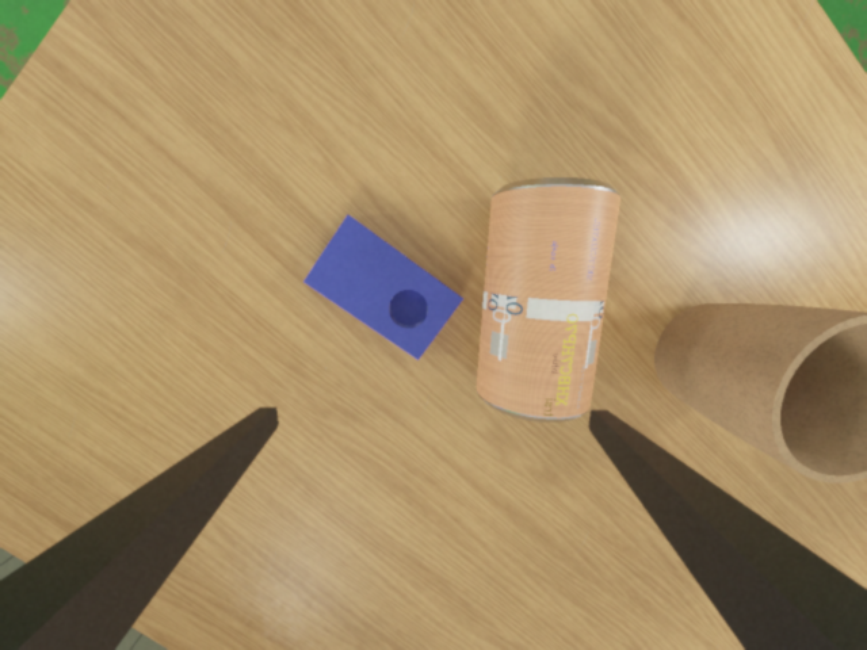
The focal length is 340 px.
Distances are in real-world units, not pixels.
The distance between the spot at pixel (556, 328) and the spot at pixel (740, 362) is 10 cm.
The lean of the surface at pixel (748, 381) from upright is 1 deg.
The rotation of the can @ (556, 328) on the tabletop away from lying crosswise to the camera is 87 deg.
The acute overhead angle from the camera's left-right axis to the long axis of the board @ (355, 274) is 36 deg.
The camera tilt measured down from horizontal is 79 deg.
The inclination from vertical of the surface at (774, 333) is 1 deg.
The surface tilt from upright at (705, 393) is 4 deg.
